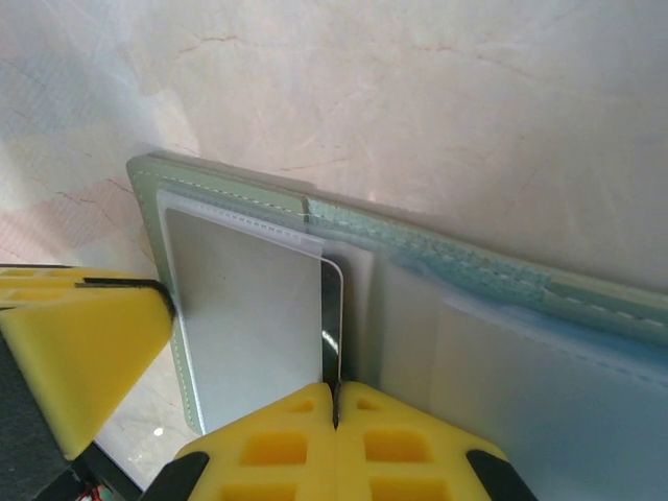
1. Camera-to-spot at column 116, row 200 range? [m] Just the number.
0.126
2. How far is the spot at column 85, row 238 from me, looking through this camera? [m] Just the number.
0.152
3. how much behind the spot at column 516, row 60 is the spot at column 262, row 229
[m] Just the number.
0.039
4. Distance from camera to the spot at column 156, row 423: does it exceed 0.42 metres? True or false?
False
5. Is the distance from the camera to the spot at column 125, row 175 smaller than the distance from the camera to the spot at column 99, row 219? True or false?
True
